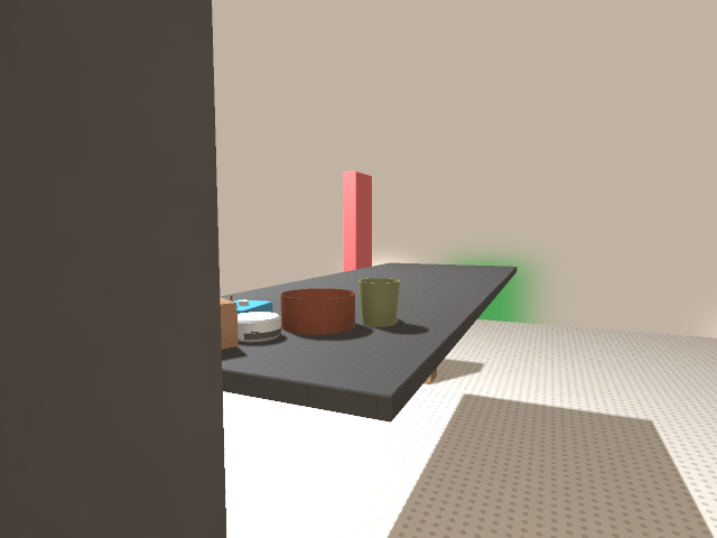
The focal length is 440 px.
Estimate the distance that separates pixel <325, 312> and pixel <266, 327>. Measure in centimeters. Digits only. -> 10.5
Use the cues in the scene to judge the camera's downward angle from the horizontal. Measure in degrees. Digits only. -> 5
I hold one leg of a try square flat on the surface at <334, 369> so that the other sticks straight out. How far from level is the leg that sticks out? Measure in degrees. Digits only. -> 90
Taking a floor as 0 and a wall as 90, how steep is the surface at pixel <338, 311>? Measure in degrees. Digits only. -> 90
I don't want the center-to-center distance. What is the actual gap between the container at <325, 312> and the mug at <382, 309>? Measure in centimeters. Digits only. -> 1.0
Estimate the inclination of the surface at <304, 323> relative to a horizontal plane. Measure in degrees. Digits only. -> 89
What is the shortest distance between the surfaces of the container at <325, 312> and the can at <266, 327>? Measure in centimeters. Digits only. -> 1.6
